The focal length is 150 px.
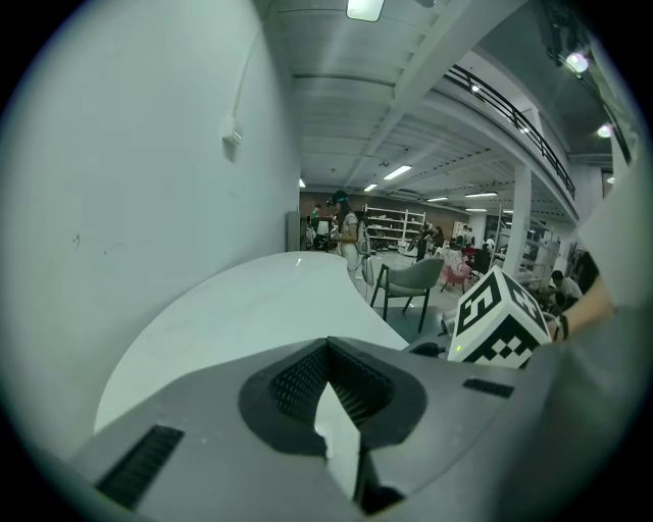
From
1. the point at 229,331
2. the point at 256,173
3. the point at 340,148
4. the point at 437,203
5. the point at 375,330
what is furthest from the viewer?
the point at 437,203

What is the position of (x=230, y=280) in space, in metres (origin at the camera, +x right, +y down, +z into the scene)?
(-0.335, 0.065, 0.496)

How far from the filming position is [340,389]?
0.081 meters

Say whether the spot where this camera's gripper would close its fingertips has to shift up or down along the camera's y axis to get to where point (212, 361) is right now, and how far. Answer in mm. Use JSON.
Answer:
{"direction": "down", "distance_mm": 111}

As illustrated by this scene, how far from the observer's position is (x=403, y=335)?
49.92 inches

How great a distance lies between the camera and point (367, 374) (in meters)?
0.063

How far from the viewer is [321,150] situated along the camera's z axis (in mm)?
2965

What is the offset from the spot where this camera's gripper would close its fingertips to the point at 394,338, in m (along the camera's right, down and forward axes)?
(0.138, 0.108, 0.179)

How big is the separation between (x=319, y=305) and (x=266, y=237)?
0.839 m

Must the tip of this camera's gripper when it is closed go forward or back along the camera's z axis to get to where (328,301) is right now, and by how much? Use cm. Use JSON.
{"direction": "forward", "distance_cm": 31.6}

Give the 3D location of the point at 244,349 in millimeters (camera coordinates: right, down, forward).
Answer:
(-143, 155, 236)

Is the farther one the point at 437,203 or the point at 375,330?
the point at 437,203

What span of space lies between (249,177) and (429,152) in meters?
3.527

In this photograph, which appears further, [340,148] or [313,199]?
[313,199]

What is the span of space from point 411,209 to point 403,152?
2085mm

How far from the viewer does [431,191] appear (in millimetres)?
4253

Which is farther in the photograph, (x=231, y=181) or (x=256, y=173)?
(x=256, y=173)

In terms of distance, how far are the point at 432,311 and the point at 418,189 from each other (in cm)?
431.9

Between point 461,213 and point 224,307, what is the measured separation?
6.237 meters

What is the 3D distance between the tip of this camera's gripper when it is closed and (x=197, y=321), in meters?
0.346

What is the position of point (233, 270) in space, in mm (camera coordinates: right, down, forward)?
(-382, 34, 590)

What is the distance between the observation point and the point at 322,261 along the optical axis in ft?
2.677

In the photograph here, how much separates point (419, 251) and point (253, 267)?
173.33 inches

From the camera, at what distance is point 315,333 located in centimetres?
29.7

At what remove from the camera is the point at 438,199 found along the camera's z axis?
4.045 m

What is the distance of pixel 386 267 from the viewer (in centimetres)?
122.5

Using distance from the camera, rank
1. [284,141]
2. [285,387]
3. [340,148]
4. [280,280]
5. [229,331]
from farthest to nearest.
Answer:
[340,148] > [284,141] > [280,280] > [229,331] > [285,387]
